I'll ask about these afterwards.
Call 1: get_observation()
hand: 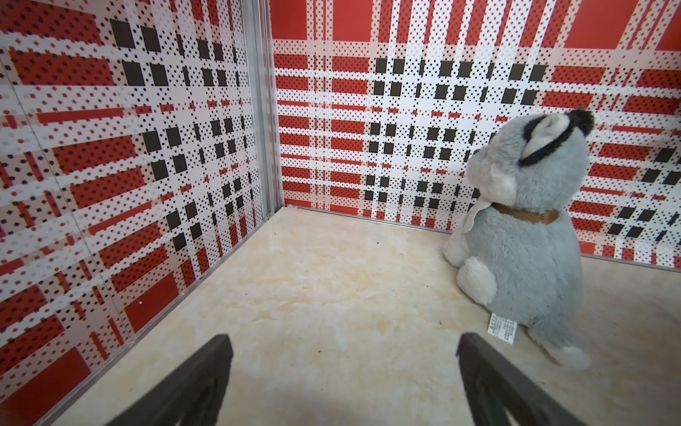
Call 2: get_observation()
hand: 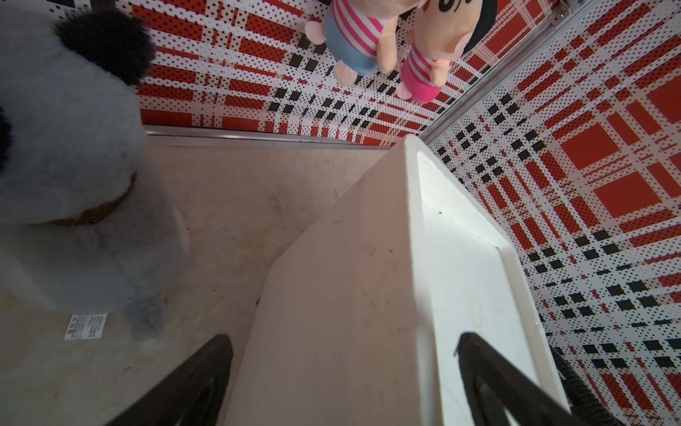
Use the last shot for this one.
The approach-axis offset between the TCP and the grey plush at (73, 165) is seven centimetres.
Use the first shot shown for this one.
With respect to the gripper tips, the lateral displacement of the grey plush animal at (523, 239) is twenty centimetres right.
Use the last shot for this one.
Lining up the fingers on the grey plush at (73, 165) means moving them sixteen centimetres left and five centimetres up.
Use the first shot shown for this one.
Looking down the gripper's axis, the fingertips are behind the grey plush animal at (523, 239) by seventeen centimetres.
